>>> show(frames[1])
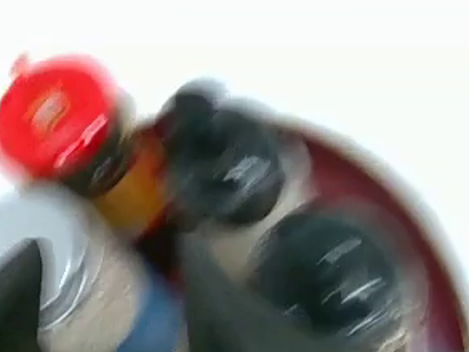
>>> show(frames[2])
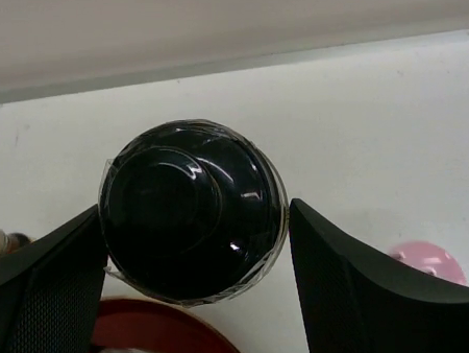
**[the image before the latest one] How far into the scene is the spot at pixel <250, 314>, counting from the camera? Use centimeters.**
About 9.7 centimeters.

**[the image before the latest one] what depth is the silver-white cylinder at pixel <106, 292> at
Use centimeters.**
About 25.3 centimeters.

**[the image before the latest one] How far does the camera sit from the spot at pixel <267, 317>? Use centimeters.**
About 9.7 centimeters.

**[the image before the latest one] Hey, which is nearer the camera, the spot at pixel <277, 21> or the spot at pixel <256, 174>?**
The spot at pixel <256, 174>.

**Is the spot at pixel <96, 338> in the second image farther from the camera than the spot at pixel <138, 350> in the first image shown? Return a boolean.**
True

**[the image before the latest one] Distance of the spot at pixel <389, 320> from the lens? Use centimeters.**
About 24.0 centimeters.

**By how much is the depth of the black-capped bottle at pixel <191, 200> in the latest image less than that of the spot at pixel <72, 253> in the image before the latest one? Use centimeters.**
11.4 centimeters.

